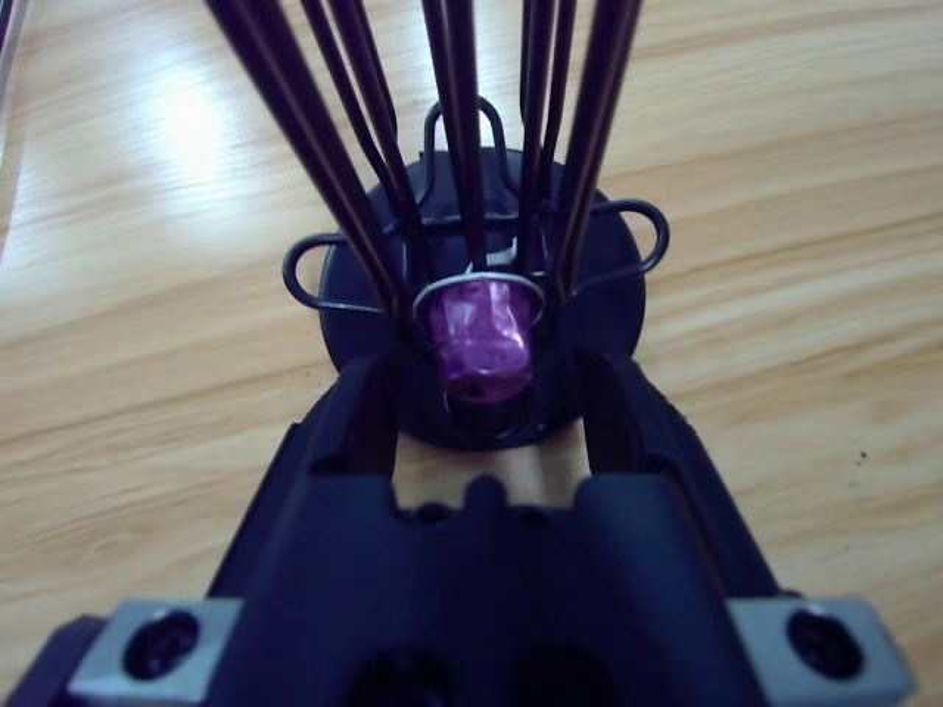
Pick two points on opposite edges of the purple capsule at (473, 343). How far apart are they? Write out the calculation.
Physical size ≈ 3.2 cm
Endpoints: (468, 403), (481, 271)
Size in the image = sqrt((481 - 468)^2 + (403 - 271)^2) = 133 px
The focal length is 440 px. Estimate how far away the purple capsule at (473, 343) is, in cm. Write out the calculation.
Distance = focal length * physical size / size in the image = 440 * 3.2 / 133 = 10.6 cm
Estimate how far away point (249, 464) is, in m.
0.143
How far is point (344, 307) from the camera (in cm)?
14.0
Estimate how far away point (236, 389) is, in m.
0.150
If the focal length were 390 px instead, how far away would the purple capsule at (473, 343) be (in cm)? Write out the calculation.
Distance = focal length * physical size / size in the image = 390 * 3.2 / 133 = 9.4 cm
